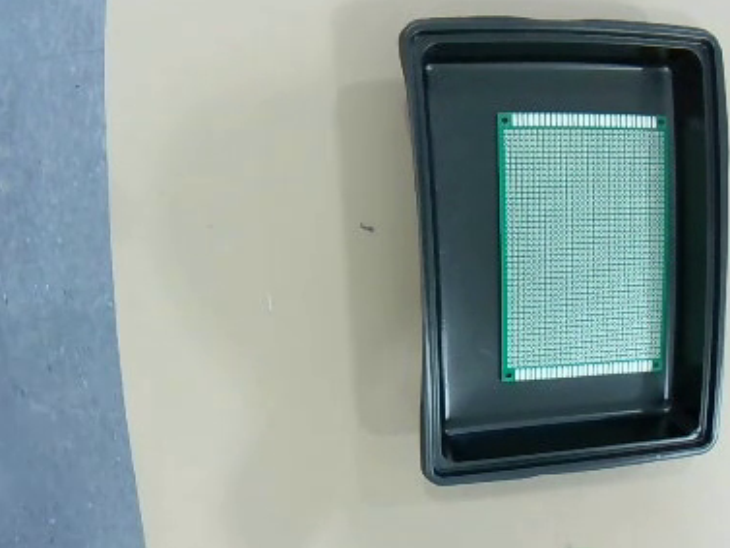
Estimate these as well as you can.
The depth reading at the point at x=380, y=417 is 0.311 meters.
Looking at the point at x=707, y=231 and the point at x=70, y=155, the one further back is the point at x=70, y=155.
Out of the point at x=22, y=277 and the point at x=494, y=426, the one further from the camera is the point at x=22, y=277.
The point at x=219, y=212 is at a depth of 0.295 meters.
